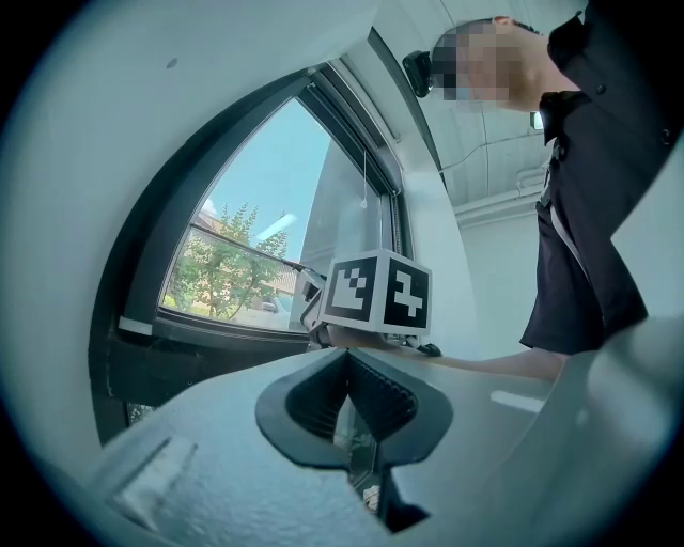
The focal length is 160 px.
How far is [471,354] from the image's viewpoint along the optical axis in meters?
0.442

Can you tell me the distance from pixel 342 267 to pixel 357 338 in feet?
0.232

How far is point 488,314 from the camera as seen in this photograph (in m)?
1.462

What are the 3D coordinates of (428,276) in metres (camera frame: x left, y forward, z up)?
(-0.078, 0.139, -0.006)

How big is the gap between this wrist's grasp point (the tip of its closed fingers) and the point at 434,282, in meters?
0.627

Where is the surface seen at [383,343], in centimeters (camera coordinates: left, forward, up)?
(-3.9, 14.9, -7.3)

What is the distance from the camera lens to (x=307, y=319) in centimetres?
16.9

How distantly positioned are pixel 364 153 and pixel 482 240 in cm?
208.9

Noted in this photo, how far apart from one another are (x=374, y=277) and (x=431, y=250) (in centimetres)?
66.8

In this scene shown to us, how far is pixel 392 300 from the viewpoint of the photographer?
0.379ft

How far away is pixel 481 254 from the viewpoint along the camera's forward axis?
1707 millimetres

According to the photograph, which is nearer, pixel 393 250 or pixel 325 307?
pixel 325 307

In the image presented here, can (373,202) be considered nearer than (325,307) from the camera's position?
No

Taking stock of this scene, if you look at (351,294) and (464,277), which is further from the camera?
(464,277)

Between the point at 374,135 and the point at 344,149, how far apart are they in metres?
0.704

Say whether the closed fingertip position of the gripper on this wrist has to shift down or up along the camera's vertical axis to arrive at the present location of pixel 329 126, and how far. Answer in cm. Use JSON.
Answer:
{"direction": "up", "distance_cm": 62.6}

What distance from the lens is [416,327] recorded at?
122 millimetres

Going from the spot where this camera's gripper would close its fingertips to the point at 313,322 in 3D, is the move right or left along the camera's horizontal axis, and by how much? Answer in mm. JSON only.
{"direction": "left", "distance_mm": 39}

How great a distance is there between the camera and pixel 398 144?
1057 mm

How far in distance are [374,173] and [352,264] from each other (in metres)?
0.740

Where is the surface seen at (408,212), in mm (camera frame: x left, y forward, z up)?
(-345, 798, 311)

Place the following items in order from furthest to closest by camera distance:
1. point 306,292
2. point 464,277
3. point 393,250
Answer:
point 393,250
point 464,277
point 306,292

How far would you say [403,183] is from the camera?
2.924ft

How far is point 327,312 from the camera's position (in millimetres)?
142

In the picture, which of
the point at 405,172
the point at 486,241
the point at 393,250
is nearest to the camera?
the point at 393,250

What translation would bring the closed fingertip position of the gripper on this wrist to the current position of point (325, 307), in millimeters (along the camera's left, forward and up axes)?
(25, 36, 19)

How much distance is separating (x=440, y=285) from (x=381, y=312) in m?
0.612
